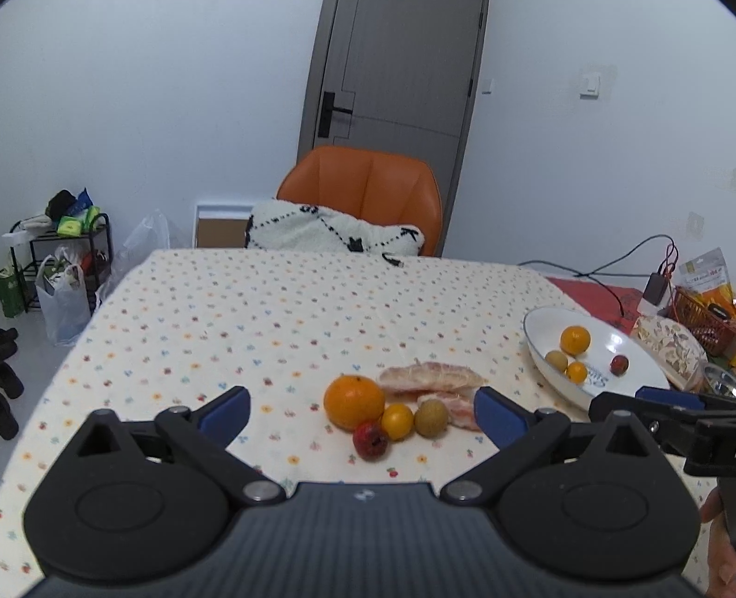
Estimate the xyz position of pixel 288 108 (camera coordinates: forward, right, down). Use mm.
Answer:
(1484, -386, -937)

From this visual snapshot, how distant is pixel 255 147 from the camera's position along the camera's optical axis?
153.3cm

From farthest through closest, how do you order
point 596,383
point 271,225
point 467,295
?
point 271,225 → point 467,295 → point 596,383

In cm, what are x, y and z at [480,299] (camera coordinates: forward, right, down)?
(49.6, 16.6, 0.0)

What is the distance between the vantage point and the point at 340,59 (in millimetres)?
1406

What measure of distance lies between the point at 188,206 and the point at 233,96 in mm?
606

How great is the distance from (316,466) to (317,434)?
0.029 m

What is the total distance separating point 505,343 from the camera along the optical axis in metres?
0.392

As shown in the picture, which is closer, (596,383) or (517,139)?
(596,383)

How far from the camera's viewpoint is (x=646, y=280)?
79.6cm

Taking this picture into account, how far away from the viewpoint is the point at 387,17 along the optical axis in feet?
4.384

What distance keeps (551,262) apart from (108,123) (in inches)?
85.27

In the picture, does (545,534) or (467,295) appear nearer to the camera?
(545,534)

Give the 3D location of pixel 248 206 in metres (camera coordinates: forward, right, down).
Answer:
(1.650, -0.607, -0.473)

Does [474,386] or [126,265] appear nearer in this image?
[474,386]

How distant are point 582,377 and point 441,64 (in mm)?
1822

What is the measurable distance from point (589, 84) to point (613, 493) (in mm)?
1410

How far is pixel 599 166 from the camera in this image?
3.087 feet

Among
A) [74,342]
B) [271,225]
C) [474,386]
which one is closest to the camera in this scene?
[474,386]

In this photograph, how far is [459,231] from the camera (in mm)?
1868

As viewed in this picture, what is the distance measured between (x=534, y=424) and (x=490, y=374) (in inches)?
10.09

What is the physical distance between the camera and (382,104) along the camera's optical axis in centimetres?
157.2

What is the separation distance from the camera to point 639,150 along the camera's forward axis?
76.7cm
